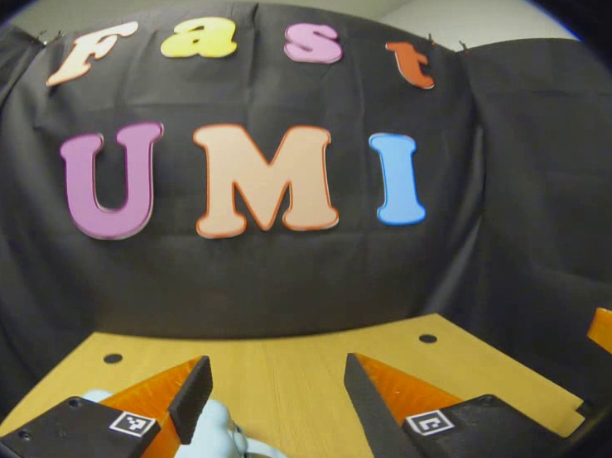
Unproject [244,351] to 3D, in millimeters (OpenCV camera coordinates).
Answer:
(-144, 339, 568)

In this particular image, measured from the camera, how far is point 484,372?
414mm

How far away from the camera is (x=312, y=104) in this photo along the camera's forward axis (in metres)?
0.625

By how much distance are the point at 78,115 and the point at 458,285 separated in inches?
49.93

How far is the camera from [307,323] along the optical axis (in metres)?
0.704

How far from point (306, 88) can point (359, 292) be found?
25.53 inches

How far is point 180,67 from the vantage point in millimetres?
509

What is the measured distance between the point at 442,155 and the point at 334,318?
2.248 feet

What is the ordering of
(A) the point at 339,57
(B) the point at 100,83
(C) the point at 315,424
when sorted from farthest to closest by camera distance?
(A) the point at 339,57 > (B) the point at 100,83 > (C) the point at 315,424

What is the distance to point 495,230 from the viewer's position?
729 mm

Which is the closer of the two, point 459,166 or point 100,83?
point 100,83

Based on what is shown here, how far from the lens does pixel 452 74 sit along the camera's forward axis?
774mm

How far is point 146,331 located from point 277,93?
80.6 cm

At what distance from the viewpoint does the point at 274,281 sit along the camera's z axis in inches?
25.86

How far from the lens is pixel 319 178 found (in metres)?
0.652

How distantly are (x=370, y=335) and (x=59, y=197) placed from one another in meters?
0.942

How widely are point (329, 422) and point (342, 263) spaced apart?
45.0cm

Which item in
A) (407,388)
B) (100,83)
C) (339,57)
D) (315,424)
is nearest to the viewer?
(407,388)

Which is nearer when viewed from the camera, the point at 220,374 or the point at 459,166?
the point at 220,374

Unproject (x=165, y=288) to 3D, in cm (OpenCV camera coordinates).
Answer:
(-35.2, 16.8, 58.1)

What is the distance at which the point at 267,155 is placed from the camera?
2.000 feet

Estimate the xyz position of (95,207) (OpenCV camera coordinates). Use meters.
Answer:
(-0.502, -0.071, 0.490)

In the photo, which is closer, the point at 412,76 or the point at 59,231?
the point at 59,231
